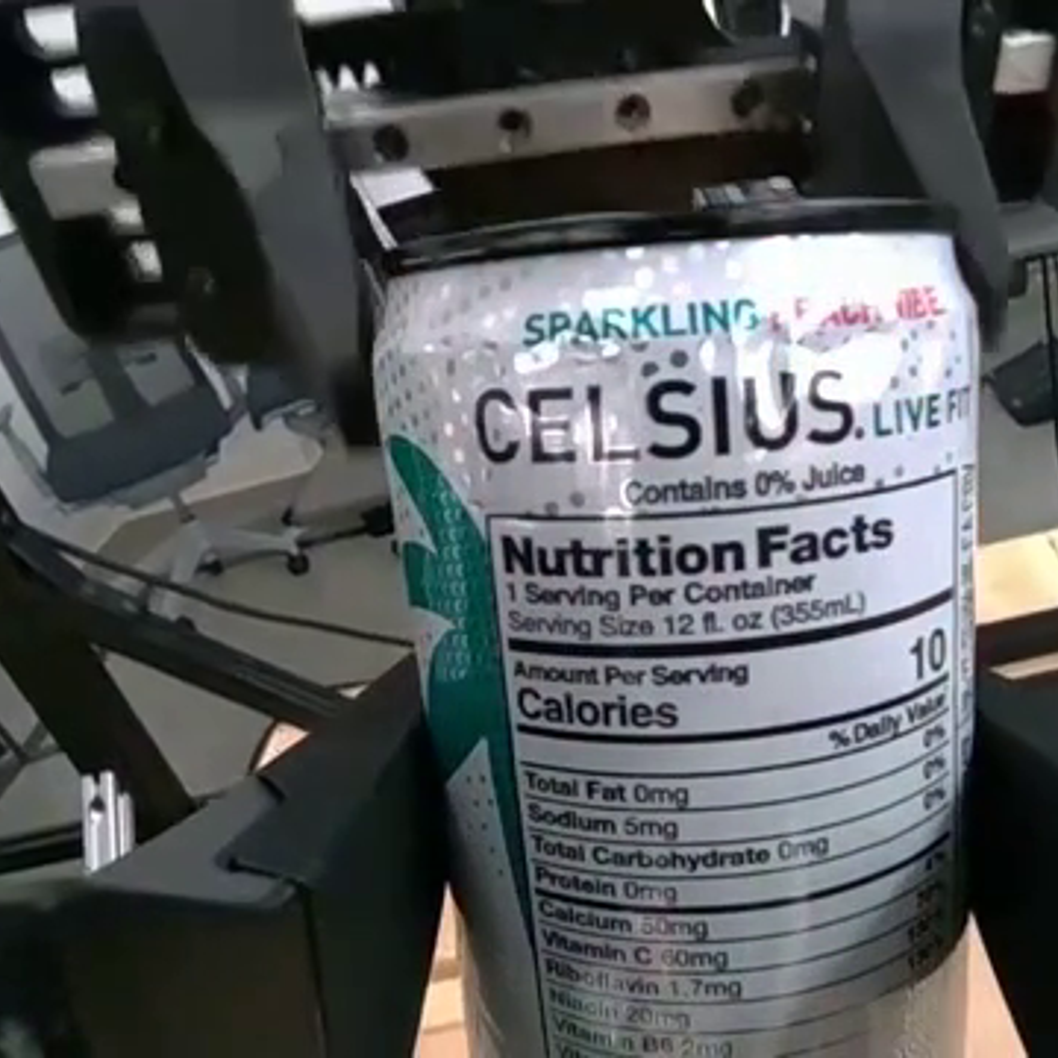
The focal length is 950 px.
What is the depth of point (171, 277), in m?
0.150
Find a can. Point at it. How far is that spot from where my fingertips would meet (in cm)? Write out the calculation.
Where the fingertips would meet: at (718, 689), depth ≈ 10.9 cm
Can: at (677, 383), depth ≈ 6.7 cm
Forward = object depth - fingertip depth = 6.7 - 10.9 = -4.2 cm
Right of the fingertips ≈ -0.7 cm
Down from the fingertips ≈ -2.9 cm
Distance = sqrt(forward^2 + right^2 + down^2) = sqrt((-4.2)^2 + (-0.7)^2 + (-2.9)^2) = 5.2 cm
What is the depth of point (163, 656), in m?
0.522
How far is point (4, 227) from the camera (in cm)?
281.3
